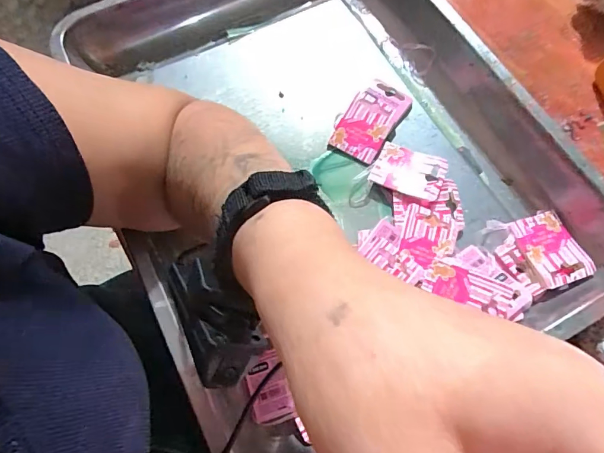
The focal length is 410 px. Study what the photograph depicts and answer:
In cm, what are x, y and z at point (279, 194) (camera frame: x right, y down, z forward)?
(-1.0, -1.4, 17.6)

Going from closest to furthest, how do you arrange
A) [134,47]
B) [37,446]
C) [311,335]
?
[311,335] → [37,446] → [134,47]

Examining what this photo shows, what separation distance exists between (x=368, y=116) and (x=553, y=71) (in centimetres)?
20.7

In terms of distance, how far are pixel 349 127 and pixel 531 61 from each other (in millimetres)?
213

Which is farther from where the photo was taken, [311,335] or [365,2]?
[365,2]

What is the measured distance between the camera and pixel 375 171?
0.361m

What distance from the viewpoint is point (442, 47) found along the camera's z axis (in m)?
0.389

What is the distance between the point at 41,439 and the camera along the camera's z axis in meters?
0.182

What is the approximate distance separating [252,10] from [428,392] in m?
0.439

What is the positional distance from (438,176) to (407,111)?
7.8 centimetres

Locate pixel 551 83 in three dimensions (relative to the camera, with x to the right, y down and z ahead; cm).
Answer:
(25.2, -14.4, 41.3)

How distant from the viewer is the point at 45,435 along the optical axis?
0.605 ft

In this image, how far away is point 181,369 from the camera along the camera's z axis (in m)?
0.264

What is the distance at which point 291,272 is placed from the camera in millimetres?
138

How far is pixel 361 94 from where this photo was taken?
39.0cm

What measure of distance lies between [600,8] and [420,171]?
27.5cm

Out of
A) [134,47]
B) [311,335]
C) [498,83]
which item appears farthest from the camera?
[134,47]

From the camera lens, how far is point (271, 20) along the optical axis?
43.8 cm

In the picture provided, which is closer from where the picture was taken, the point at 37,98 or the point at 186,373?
the point at 37,98

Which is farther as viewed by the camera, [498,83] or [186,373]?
[498,83]

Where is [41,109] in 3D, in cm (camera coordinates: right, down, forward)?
(-12.6, -5.7, 19.8)

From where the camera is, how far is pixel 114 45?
404 millimetres
